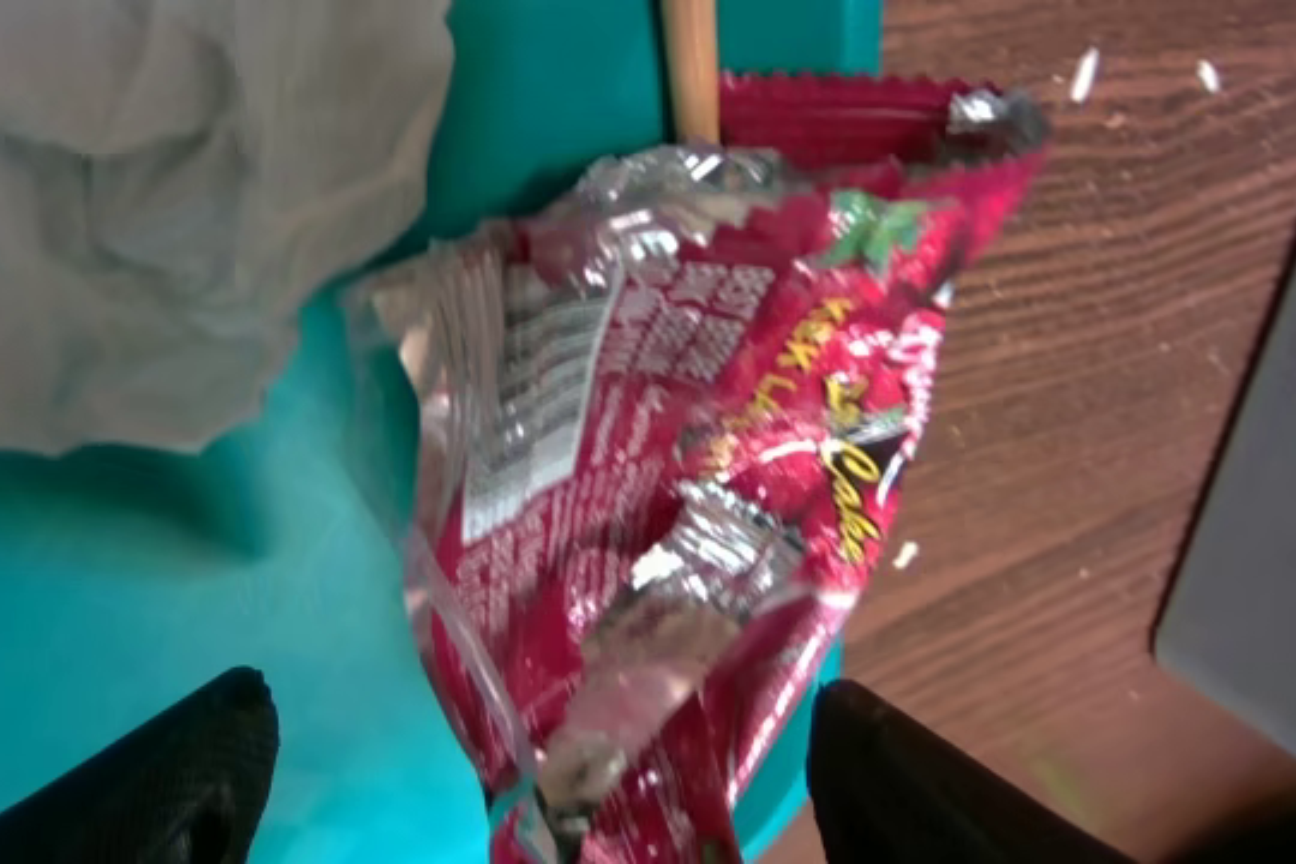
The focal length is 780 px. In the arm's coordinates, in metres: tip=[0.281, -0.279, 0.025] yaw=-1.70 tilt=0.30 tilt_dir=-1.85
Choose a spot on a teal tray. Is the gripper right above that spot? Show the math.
Teal tray: pixel (18, 596)
Going straight down, the gripper lands at: (537, 709)
Error right in the image ~ -0.061 m
Error up in the image ~ 0.007 m
Image right, in the arm's axes = (cos(yaw), sin(yaw)) = (cos(-1.70), sin(-1.70)) = (-0.129, -0.992)
Image up, in the arm's axes = (-sin(yaw), cos(yaw)) = (0.992, -0.129)
Move = error right * image right + error up * image up = -0.061 * (-0.129, -0.992) + 0.007 * (0.992, -0.129) = (0.015, 0.060) m
Target = tip + move = (0.281, -0.279) + (0.015, 0.060) = (0.296, -0.219) m
Length of the move = sqrt(0.015**2 + 0.060**2) = 0.062 m
Lined up (within 0.02 m)? 0.062 >= 0.02, so no
